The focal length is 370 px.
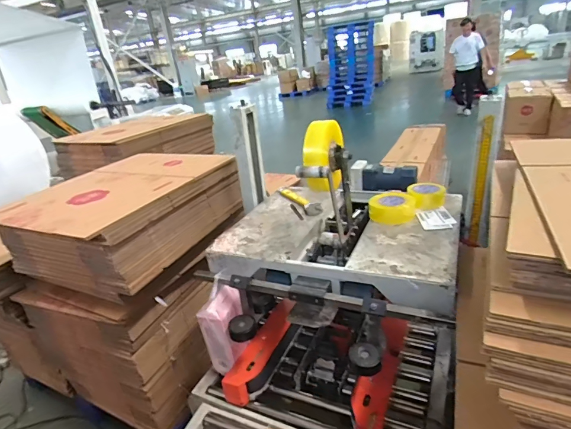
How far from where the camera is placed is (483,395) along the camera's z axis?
1.775 ft

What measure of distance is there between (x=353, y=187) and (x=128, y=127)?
126.1 centimetres

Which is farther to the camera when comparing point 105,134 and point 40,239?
point 105,134

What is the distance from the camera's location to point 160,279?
3.964 ft

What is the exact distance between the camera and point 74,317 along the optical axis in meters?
1.19

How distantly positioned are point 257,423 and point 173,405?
528 mm

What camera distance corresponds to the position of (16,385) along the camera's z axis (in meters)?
1.88

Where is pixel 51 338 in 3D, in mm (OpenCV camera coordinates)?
(-880, 464, 1390)

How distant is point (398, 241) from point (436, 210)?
0.675ft

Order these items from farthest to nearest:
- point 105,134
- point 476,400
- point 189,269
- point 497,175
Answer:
1. point 105,134
2. point 189,269
3. point 497,175
4. point 476,400

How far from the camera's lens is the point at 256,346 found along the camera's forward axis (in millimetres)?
1114

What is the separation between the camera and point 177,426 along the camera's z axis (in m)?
1.45

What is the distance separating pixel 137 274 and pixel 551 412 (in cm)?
96.5

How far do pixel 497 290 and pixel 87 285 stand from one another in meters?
1.06

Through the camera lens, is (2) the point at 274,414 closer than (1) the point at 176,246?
Yes

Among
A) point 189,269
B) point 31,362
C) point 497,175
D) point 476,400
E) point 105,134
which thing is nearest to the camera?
point 476,400

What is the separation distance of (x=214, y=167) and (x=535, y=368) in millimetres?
1102

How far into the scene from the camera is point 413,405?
3.301 ft

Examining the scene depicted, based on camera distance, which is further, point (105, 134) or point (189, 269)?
point (105, 134)

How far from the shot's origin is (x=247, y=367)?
106.4 centimetres

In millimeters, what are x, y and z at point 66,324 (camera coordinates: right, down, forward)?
(-739, 371, 1250)

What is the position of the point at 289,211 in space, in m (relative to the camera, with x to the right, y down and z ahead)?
(0.013, -0.011, 1.262)

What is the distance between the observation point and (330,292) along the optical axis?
0.94 metres
